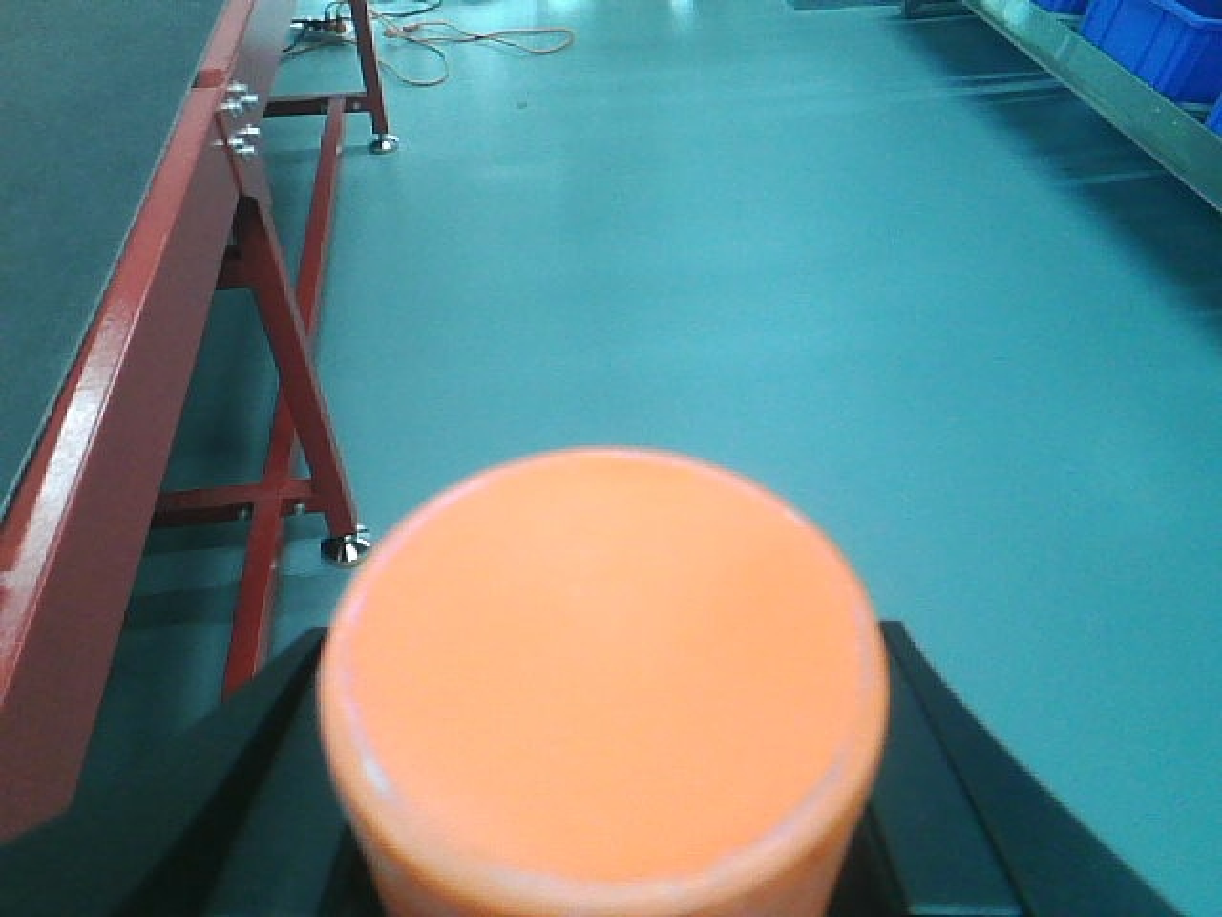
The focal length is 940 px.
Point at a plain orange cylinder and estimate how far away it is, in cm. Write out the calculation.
Position in the image: (602, 667)
Opposite edges: (317, 682), (888, 682)
Size in the image = 888 − 317 = 571 px
Actual size ≈ 4.9 cm
Depth = focal length × actual size ÷ size in the image = 940 × 4.9 ÷ 571 = 8.1 cm
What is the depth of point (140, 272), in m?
0.711
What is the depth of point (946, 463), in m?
1.566
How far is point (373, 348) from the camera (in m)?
1.880
